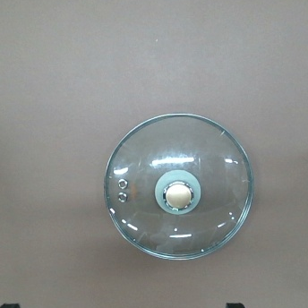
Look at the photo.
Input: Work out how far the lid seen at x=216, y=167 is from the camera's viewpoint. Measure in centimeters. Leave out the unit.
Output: 55.7
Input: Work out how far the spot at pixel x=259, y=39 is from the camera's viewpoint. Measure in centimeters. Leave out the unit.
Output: 53.9
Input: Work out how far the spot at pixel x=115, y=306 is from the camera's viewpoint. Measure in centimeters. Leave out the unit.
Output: 57.9
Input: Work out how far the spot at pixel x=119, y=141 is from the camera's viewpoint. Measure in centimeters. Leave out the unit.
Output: 55.5
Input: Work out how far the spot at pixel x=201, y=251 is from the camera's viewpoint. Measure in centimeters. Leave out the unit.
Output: 56.3
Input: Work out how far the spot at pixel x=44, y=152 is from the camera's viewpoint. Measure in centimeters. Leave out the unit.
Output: 55.8
